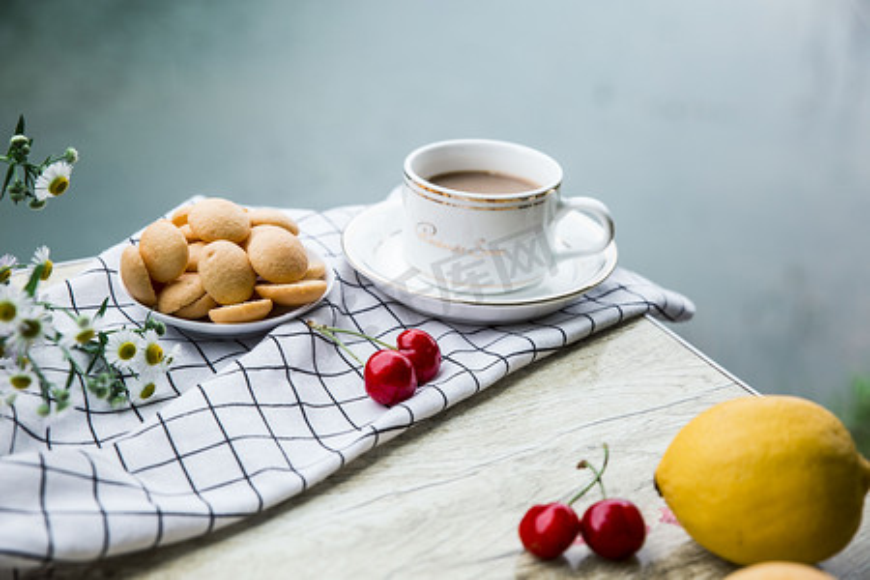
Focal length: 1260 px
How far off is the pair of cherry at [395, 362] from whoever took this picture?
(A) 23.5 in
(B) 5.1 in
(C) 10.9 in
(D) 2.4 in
A
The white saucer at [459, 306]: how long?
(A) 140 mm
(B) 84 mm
A
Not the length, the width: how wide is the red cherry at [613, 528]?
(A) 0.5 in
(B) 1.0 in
B
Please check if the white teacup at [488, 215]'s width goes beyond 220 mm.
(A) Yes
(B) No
B
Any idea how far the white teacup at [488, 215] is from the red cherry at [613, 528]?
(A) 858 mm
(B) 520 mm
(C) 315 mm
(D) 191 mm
D
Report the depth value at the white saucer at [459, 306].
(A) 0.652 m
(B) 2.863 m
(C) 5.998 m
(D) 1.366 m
A
